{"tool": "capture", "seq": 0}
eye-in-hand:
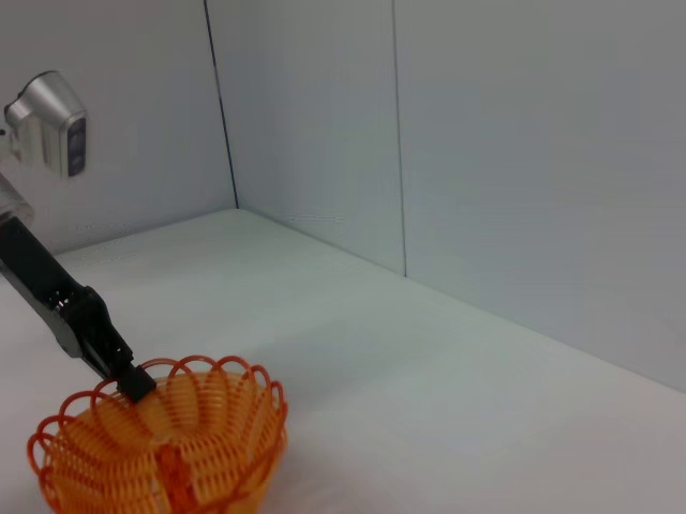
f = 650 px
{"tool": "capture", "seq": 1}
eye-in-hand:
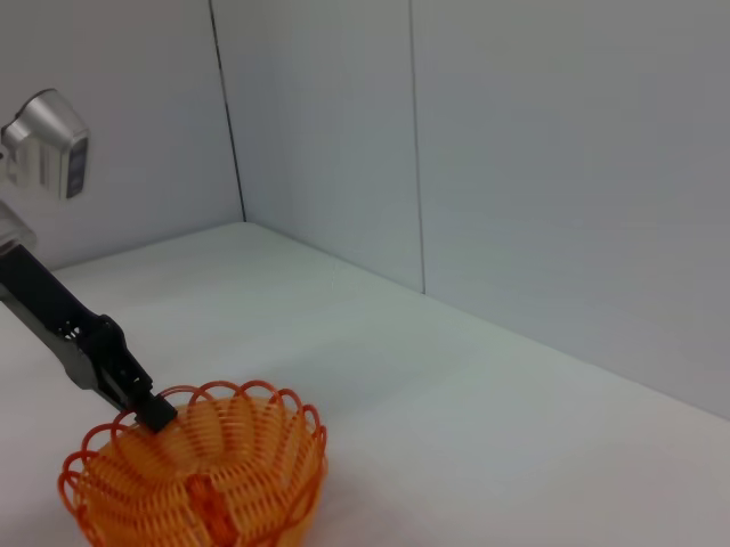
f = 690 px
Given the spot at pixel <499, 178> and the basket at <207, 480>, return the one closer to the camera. The basket at <207, 480>.
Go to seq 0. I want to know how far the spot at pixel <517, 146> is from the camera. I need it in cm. 50.3 centimetres.
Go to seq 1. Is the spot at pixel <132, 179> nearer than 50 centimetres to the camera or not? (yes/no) No.
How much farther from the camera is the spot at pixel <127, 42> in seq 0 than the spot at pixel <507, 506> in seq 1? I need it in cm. 45.4 centimetres.
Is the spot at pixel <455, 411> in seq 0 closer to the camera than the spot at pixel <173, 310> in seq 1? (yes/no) Yes.
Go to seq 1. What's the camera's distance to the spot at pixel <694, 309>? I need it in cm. 44.6 centimetres.
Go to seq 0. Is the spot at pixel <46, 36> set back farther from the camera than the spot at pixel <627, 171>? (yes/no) Yes.
